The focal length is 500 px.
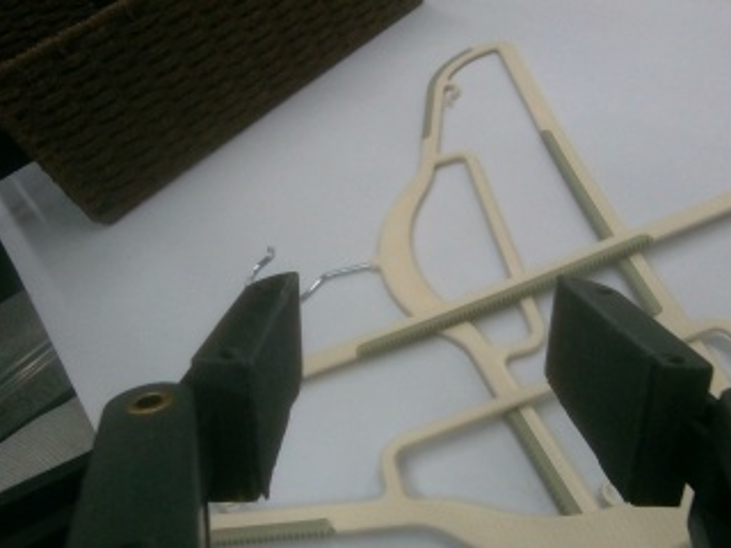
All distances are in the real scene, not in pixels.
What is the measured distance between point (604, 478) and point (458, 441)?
56 millimetres

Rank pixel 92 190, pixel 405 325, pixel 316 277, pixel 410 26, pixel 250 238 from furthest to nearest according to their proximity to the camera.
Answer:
pixel 410 26, pixel 92 190, pixel 250 238, pixel 316 277, pixel 405 325

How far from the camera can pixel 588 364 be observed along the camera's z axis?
0.09 metres

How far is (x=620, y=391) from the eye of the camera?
0.248ft

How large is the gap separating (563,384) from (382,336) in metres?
0.15

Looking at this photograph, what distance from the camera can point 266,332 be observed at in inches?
3.11

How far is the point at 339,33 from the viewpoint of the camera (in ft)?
1.46

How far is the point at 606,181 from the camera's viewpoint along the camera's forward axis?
0.27 m

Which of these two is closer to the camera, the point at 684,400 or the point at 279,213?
the point at 684,400

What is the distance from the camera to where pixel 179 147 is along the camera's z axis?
391 millimetres

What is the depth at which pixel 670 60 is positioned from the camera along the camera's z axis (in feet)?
1.07

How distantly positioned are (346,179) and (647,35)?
0.25 metres

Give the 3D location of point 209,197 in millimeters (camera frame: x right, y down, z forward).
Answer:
(-116, -57, 372)

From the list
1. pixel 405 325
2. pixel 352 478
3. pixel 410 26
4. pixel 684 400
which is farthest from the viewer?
pixel 410 26

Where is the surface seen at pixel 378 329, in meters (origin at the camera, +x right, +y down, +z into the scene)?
(0.006, 0.028, 0.246)

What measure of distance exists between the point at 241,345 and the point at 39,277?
0.36 metres

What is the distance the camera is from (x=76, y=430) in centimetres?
33.7

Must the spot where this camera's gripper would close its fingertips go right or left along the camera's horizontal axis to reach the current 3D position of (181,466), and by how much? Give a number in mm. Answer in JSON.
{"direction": "left", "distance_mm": 33}

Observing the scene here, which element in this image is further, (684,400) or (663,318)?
(663,318)

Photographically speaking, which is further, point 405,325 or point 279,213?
point 279,213

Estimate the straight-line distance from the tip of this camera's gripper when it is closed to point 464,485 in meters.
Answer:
0.11

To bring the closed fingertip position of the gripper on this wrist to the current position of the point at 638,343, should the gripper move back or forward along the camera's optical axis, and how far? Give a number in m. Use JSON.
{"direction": "back", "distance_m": 0.040}

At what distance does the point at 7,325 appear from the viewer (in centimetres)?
133.6

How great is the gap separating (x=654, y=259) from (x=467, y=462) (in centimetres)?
13.2

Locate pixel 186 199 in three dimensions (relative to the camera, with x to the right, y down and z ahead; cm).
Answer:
(-13.5, -5.6, 37.9)

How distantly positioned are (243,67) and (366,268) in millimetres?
223

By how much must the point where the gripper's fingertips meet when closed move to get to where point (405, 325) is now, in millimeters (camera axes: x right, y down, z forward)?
(7, 19, 129)
